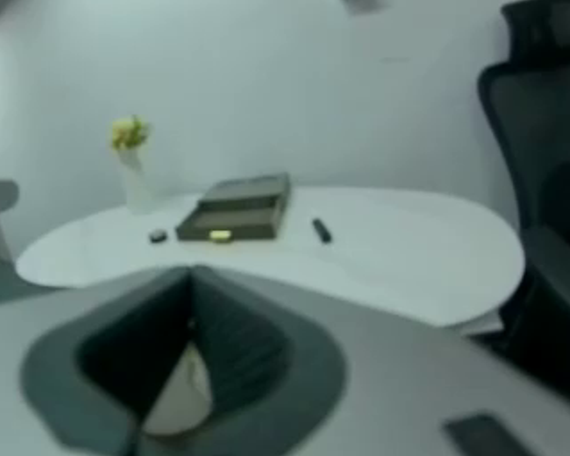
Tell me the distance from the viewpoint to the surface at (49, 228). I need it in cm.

145.3 cm

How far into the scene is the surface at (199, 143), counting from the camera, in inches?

35.6 in

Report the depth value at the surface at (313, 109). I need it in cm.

77.6 cm

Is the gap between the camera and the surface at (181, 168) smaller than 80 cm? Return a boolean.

False

